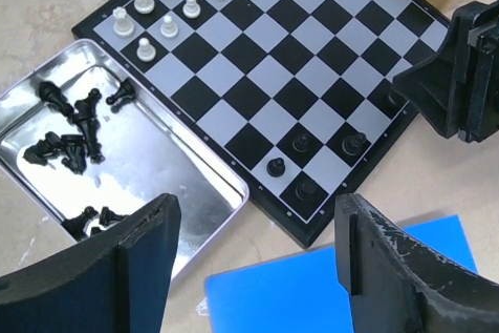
**Please report the left/right offset of the tray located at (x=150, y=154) from the gripper. Use cm. Just the number. Positive means right.**
-10.8

**Along the gripper's pointing direction, would the board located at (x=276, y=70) lie beyond a 12 centimeters advance?**
yes

